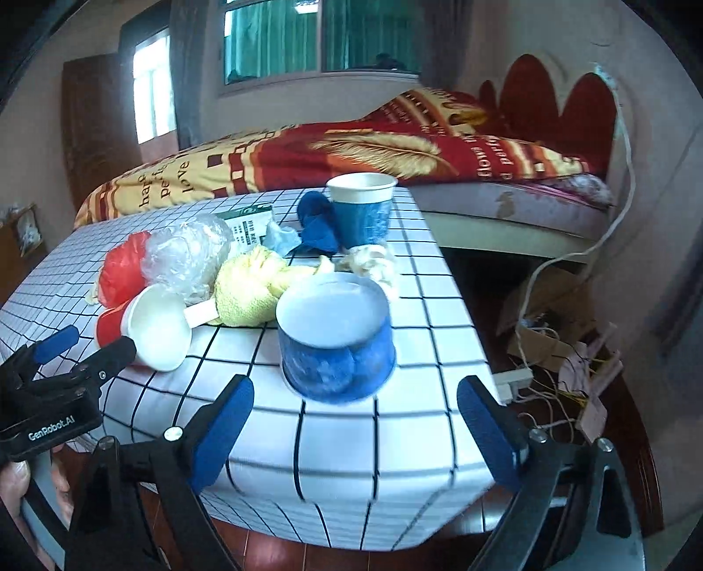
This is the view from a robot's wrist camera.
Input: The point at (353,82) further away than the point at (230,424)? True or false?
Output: true
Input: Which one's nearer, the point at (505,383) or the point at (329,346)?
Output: Going with the point at (329,346).
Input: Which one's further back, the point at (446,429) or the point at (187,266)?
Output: It's the point at (187,266).
